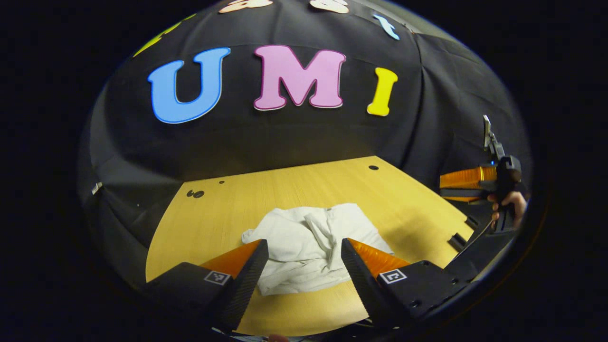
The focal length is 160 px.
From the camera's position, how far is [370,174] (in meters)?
0.666

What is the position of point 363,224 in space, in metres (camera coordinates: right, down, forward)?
(0.164, 0.158, 0.367)

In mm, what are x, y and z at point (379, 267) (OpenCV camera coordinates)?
(54, 75, 77)

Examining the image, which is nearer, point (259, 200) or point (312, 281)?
point (312, 281)

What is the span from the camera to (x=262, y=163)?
629mm

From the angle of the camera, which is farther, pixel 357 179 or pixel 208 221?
pixel 357 179

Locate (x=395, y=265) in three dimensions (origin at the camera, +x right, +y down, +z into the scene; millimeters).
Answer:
(66, 74, 73)

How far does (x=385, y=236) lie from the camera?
0.344 meters

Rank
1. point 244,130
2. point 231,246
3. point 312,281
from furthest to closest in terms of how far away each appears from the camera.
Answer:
point 244,130, point 231,246, point 312,281

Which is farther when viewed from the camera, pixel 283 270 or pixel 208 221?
pixel 208 221

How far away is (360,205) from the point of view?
1.580 feet

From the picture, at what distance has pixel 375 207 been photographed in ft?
1.528

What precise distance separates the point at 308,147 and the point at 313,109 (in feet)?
0.614

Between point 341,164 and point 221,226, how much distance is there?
0.628 m

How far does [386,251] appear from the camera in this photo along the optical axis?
28.2cm

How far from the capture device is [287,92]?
1.435 feet

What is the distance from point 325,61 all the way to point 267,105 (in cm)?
26.8

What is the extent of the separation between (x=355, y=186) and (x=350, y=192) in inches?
1.99

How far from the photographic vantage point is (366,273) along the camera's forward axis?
2.88 inches

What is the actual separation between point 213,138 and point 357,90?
23.45 inches

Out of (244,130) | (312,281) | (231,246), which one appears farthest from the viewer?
(244,130)

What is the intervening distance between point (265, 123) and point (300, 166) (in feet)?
1.013

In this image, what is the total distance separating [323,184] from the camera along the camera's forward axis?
0.608 meters
